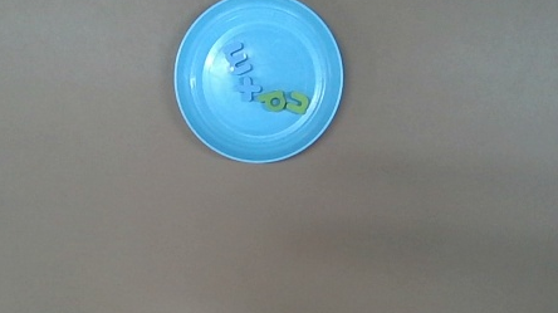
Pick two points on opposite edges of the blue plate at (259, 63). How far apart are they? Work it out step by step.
Actual size ≈ 19.8 cm
Opposite edges: (175, 77), (342, 77)
Apparent size = 342 - 175 = 167 px
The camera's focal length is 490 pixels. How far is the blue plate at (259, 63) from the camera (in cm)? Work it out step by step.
Distance = focal length × actual size / apparent size = 490 × 19.8 / 167 = 58.1 cm
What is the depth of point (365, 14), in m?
0.583
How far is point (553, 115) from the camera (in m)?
0.593
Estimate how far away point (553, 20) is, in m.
0.576
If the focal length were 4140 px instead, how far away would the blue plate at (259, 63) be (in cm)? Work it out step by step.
Distance = focal length × actual size / apparent size = 4140 × 19.8 / 167 = 490.9 cm
